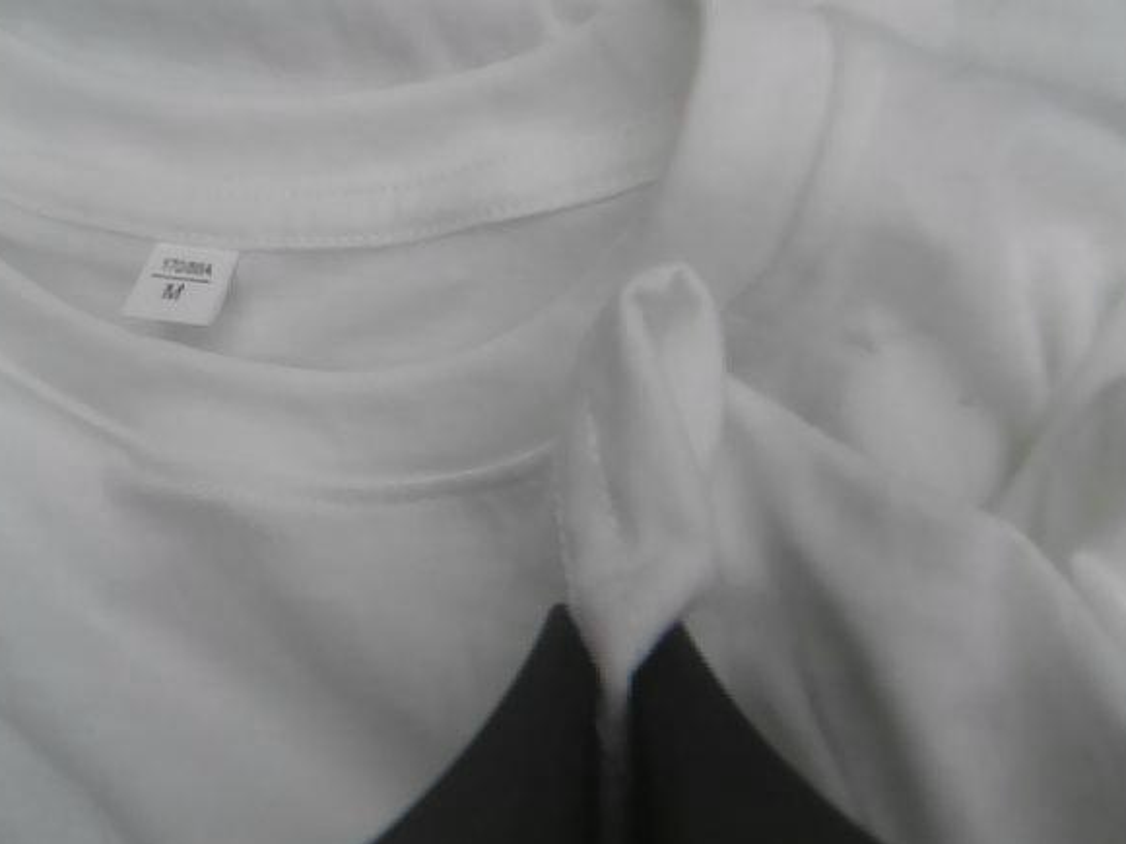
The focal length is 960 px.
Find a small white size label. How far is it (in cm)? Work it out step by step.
Location: (179, 288)
Edges: (176, 322), (183, 245)
Span in the image = √((183 − 176)² + (322 − 245)²) = 77 px
Real span ≈ 1.4 cm
Depth = focal length × real span ÷ span in the image = 960 × 1.4 ÷ 77 = 17.5 cm
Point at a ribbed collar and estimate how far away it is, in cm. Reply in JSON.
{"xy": [424, 185], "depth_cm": 15.8}
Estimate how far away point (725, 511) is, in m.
0.14
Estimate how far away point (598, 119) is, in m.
0.15
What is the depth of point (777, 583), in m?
0.14
